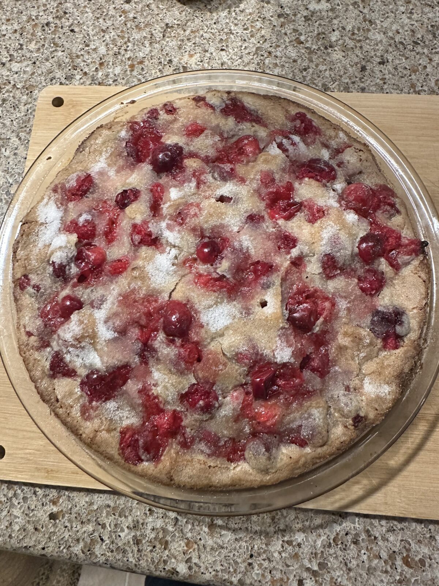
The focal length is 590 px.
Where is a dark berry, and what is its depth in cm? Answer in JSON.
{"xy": [176, 319], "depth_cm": 32.2}
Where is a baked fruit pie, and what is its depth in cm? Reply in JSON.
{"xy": [221, 290], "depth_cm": 33.0}
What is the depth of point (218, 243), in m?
0.34
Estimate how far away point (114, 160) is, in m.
0.37
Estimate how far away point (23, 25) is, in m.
0.49
